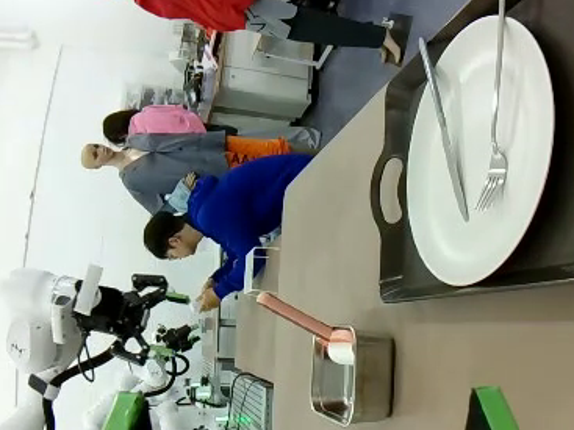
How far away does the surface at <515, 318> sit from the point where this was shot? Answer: around 45.0 cm
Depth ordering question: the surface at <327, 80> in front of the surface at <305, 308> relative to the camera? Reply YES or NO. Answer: NO
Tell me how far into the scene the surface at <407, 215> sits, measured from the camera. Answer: around 66.8 cm
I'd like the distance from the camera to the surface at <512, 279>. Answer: around 44.6 cm
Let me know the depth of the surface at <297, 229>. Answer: around 123.1 cm
